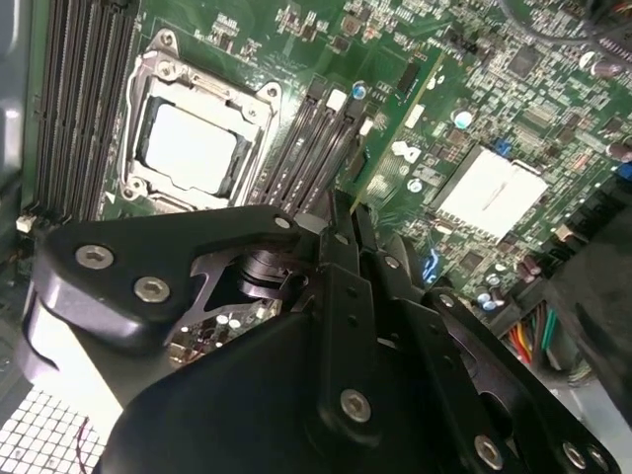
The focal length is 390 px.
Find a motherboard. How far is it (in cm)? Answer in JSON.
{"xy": [472, 130], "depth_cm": 20.5}
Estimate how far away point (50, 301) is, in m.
0.069
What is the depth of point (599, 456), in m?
0.083
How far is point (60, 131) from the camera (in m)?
0.214
